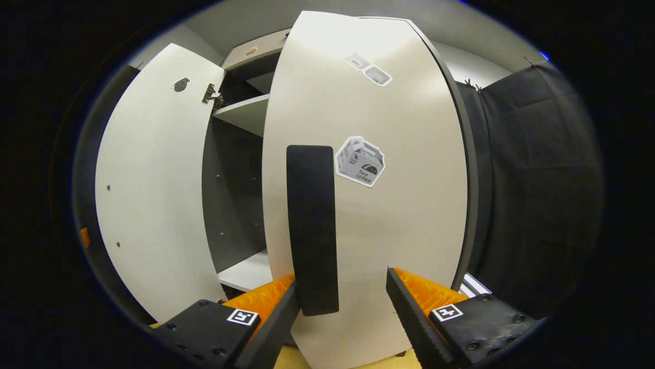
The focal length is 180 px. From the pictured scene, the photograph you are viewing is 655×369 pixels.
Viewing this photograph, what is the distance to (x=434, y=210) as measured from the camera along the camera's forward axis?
18.5 cm

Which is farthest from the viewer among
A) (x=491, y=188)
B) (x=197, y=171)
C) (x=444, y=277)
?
(x=491, y=188)

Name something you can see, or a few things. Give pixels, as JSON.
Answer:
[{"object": "black bar handle", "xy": [312, 227]}]

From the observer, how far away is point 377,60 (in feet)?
0.634

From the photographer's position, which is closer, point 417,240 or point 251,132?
point 417,240

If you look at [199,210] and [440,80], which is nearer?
[440,80]

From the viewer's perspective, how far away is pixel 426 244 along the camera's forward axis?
0.601 feet

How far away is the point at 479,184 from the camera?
2.219ft

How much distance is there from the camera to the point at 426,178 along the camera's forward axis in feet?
0.610

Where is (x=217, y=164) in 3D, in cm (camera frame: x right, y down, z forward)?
(-27.3, -5.8, 37.9)

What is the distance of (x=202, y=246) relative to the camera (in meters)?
0.297

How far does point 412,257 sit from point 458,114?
234mm

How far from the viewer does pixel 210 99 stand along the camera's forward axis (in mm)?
306

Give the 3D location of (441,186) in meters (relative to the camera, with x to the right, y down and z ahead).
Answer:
(0.139, 0.001, 0.185)

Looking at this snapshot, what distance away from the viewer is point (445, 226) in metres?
0.183

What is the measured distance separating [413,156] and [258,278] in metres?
0.431

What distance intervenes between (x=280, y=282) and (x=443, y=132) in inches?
10.21

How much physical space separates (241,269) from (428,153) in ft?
1.645
